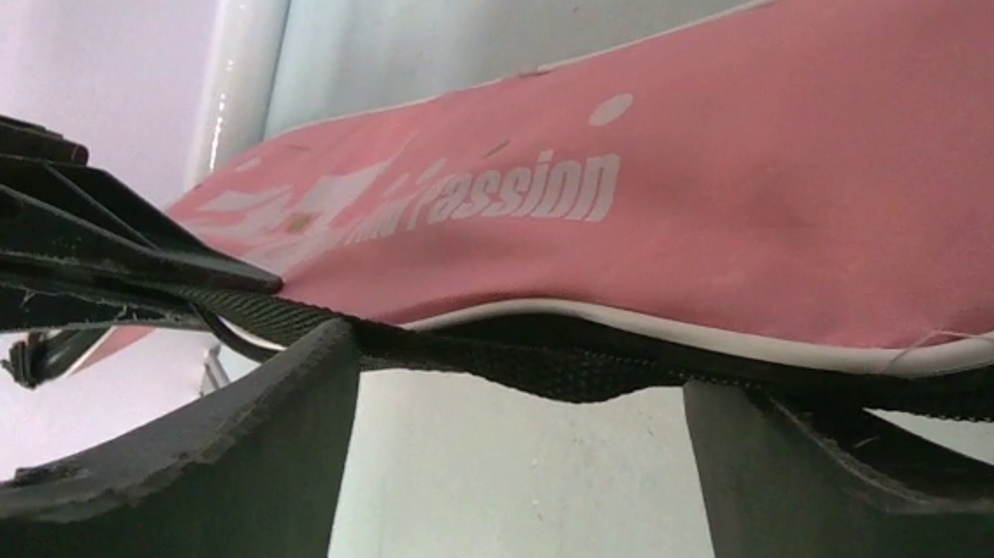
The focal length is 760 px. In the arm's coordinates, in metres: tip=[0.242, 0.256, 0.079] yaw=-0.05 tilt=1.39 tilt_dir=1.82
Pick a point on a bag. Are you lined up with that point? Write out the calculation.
Bag: at (884, 195)
Spot straight below the gripper: (517, 339)
Gap right in the picture ~ 0.063 m
Gap up in the picture ~ 0.013 m
Picture right, in the arm's axes = (cos(yaw), sin(yaw)) = (cos(-0.05), sin(-0.05)) = (0.999, -0.050)
Picture up, in the arm's axes = (-sin(yaw), cos(yaw)) = (0.050, 0.999)
Move = gap right * picture right + gap up * picture up = 0.063 * (0.999, -0.050) + 0.013 * (0.050, 0.999) = (0.064, 0.010) m
New position = tip + move = (0.242, 0.256) + (0.064, 0.010) = (0.306, 0.266) m
Distance to move = sqrt(0.064**2 + 0.010**2) = 0.065 m
Lined up (within 0.02 m)? 0.065 >= 0.02, so no
